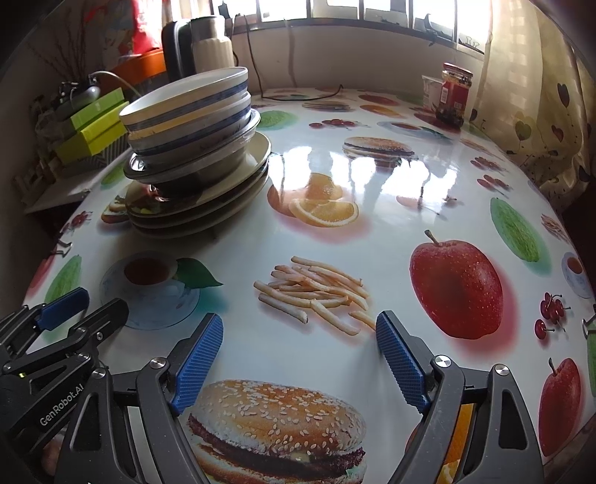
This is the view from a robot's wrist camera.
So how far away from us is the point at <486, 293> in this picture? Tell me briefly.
The point at <486, 293> is at a depth of 0.122 m.
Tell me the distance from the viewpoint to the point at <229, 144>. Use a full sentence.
In this image, the depth of the point at <229, 144> is roughly 0.145 m.
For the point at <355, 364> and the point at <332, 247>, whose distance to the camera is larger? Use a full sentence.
Of the point at <355, 364> and the point at <332, 247>, the camera is farther from the point at <332, 247>.
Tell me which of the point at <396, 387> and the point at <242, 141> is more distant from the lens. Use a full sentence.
Given the point at <396, 387> and the point at <242, 141>, the farther one from the lens is the point at <242, 141>.
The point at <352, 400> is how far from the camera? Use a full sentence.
From where the picture was taken, the point at <352, 400> is about 0.094 m away.
